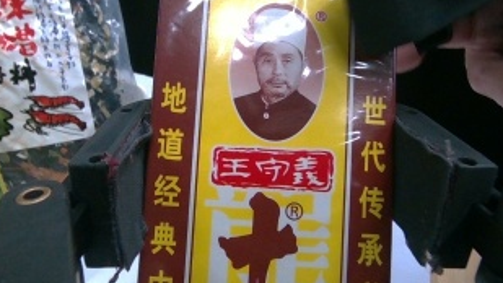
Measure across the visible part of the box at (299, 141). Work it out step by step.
Physical size ≈ 5.1 cm
Edge pixels: (153, 132), (390, 147)
Size in pixels = √((390 - 153)² + (147 - 132)²) = 237 px
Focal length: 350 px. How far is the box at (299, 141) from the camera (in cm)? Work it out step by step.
Distance from the camera = focal length × physical size / size in pixels = 350 × 5.1 / 237 = 7.5 cm
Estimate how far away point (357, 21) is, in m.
0.07
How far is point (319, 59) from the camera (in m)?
0.08
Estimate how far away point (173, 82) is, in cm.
7.7
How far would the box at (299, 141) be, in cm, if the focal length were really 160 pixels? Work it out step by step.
Distance from the camera = focal length × physical size / size in pixels = 160 × 5.1 / 237 = 3.4 cm
